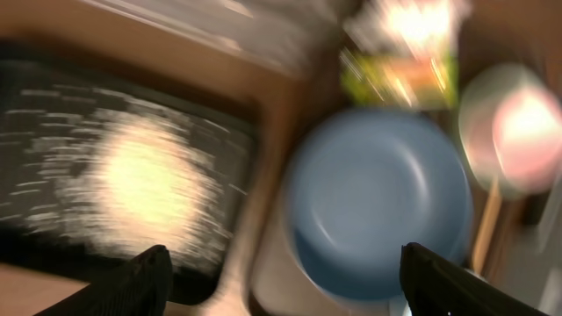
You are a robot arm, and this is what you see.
### How far should the end effector advance along its axis to be level with the black tray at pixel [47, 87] (centimeters)?
20.4 centimeters

### Move the jaws to point at the black tray: how far each way (centimeters)?
Left 22.8 centimeters / up 1.4 centimeters

